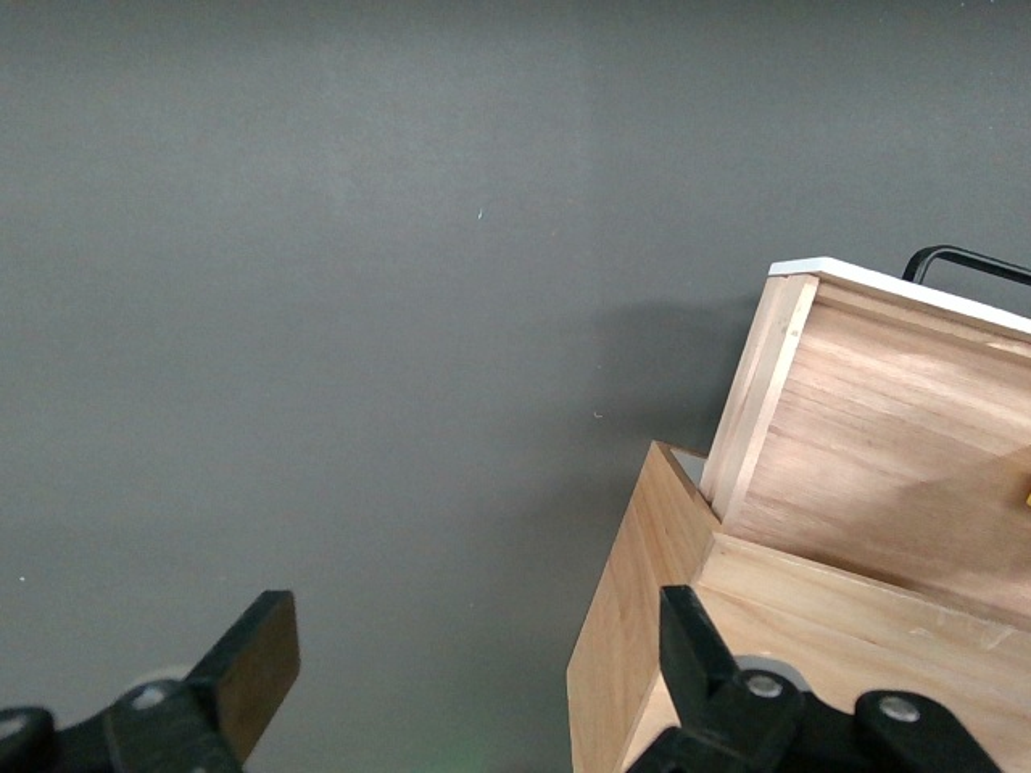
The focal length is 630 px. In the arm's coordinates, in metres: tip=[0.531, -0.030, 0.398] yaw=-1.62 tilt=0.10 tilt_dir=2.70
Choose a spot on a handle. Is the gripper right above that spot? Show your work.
Handle: at (946, 253)
Spot straight below the gripper: (527, 378)
Error right in the picture ≈ 0.276 m
Error up in the picture ≈ 0.102 m
Picture right, in the arm's axes = (cos(yaw), sin(yaw)) = (cos(-1.62), sin(-1.62)) = (-0.049, -0.999)
Picture up, in the arm's axes = (-sin(yaw), cos(yaw)) = (0.999, -0.049)
Move = error right × picture right + error up × picture up = 0.276 × (-0.049, -0.999) + 0.102 × (0.999, -0.049) = (0.088, -0.281) m
New position = tip + move = (0.531, -0.030) + (0.088, -0.281) = (0.619, -0.311) m
Distance to move = √(0.088² + (-0.281)²) = 0.294 m
Lined up (within 0.02 m)? 0.294 ≥ 0.02, so no
